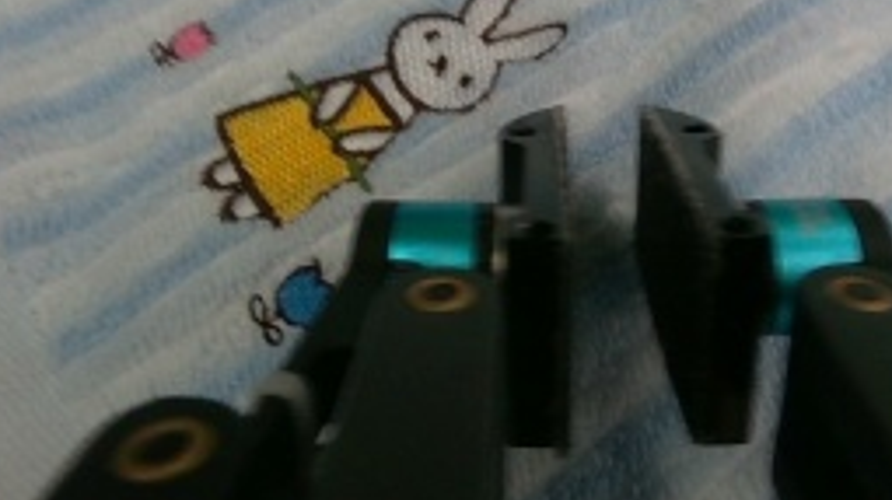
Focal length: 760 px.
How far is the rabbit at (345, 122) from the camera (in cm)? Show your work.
Actual size ≈ 7.7 cm
Edges: (210, 188), (547, 24)
Apparent size = √((547 - 210)² + (188 - 24)²) = 375 px
Depth = focal length · actual size / apparent size = 760 · 7.7 / 375 = 15.6 cm
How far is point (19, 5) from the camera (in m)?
0.172
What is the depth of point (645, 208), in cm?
11.2
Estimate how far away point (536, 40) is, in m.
0.165
